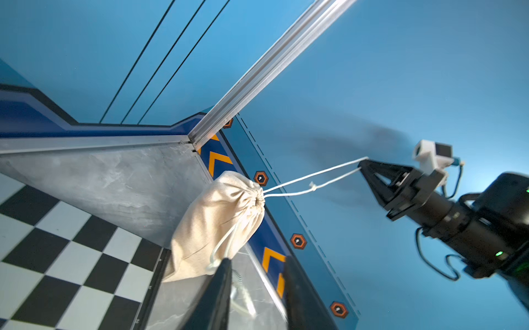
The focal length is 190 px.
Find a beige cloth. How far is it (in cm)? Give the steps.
Position in the image: (230, 202)
Edges: (165, 281), (255, 182)
Size in pixels = √((255 − 165)² + (281 − 182)²) = 134 px
Real size ≈ 21.4 cm
Distance from the camera = focal length × real size ÷ size in pixels = 190 × 21.4 ÷ 134 = 30.3 cm
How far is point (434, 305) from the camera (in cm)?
41.8
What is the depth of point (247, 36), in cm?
36.7
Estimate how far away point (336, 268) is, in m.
0.49
